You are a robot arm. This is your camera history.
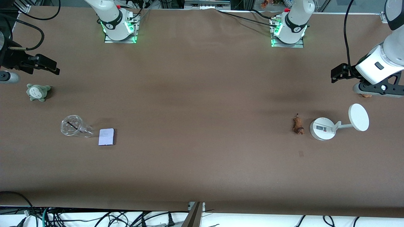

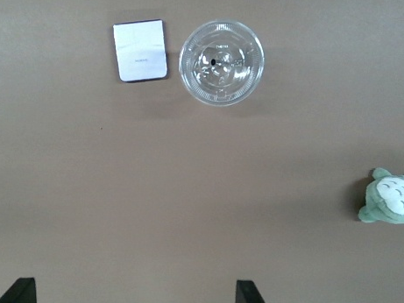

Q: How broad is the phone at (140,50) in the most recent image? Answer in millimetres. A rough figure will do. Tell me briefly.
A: 76 mm
